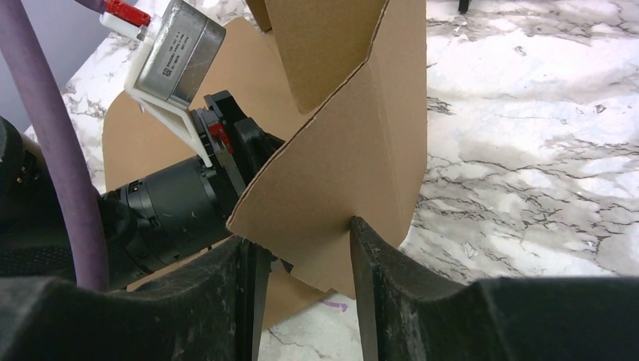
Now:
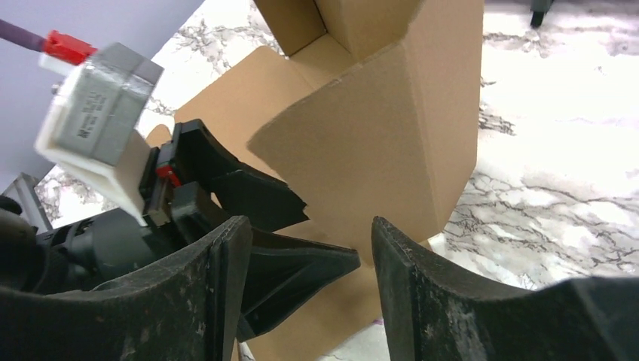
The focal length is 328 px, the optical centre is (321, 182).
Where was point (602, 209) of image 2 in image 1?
[529, 176]
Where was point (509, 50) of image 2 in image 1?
[441, 34]
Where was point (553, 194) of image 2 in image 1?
[487, 166]
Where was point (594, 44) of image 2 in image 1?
[514, 27]
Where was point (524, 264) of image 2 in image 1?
[465, 233]
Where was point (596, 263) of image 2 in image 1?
[526, 225]
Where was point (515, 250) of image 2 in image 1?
[457, 221]
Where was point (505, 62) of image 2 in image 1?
[438, 47]
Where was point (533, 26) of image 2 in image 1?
[461, 12]
